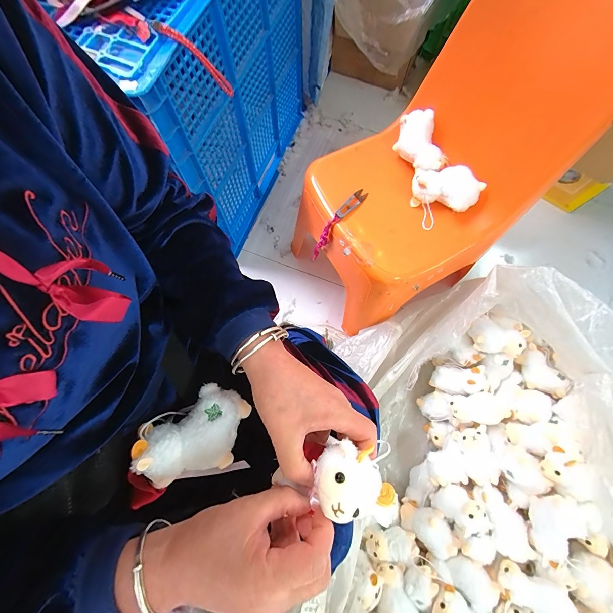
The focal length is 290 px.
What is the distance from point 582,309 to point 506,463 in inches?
13.00

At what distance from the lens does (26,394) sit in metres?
0.197

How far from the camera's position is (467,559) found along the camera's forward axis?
0.565 meters

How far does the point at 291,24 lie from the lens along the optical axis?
717 mm

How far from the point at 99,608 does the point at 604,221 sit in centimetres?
140.9

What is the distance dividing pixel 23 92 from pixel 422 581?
0.835 m

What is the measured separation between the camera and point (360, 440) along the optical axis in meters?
0.270

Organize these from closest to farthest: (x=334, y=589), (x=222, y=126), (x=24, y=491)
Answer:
(x=24, y=491) → (x=334, y=589) → (x=222, y=126)

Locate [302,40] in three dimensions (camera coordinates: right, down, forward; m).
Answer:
(-0.012, -0.721, 0.792)

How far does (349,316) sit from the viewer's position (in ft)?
2.387

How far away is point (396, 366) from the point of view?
0.655 metres

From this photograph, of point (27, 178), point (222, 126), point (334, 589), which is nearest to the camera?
point (27, 178)

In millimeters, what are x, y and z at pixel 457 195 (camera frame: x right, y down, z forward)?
(283, -208, 550)

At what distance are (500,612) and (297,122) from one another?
1.306 meters

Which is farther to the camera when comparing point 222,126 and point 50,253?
point 222,126

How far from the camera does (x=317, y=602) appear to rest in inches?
18.01

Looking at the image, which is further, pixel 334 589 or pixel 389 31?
pixel 389 31

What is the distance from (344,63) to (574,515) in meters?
1.350

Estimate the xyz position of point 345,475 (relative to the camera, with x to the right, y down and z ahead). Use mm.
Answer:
(32, 139, 241)

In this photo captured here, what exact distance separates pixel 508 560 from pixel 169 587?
0.640 m

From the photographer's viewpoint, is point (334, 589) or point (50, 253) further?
point (334, 589)

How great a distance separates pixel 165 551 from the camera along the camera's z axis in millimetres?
220

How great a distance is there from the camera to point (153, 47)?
0.408m
